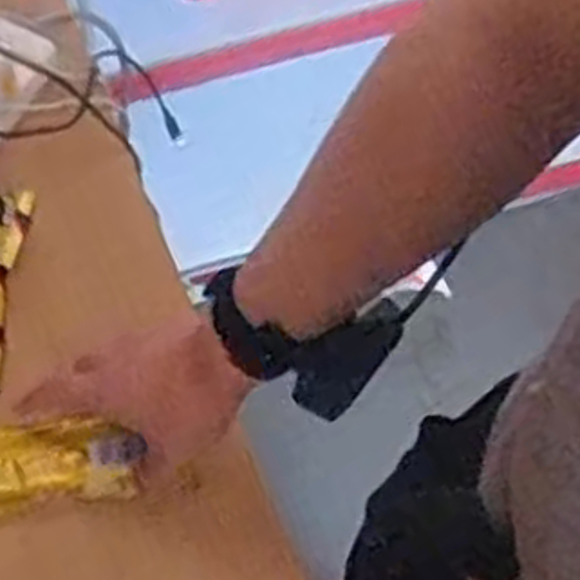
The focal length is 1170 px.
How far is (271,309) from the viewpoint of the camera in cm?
56.4

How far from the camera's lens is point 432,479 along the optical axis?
0.732 meters

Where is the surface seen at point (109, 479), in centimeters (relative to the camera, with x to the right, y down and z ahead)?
(-10.8, 11.3, 69.8)

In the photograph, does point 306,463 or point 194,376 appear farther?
point 306,463

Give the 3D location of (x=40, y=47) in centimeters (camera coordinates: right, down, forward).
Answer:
(-17.7, -17.2, 84.3)

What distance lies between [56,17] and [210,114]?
0.405 meters

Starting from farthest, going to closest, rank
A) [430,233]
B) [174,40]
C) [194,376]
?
[174,40] > [194,376] > [430,233]

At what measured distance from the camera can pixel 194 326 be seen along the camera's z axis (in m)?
0.651

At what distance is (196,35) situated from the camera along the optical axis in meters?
1.269

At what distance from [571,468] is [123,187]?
21.80 inches

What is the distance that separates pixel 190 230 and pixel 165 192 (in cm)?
6.9

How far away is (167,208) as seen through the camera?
4.457ft

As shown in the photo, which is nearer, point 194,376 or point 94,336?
point 194,376

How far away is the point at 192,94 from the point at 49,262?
1.447 ft

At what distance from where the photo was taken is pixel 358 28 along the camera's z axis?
1320mm

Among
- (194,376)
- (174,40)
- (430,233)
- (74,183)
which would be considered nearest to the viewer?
(430,233)

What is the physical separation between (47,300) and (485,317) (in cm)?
34.0

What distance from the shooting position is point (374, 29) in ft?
4.351

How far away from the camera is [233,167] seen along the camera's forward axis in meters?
1.352

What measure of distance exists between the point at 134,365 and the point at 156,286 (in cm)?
27.0

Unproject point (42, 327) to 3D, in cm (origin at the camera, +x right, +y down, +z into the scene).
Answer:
(-18.7, 2.9, 88.9)

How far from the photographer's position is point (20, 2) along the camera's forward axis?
880 mm
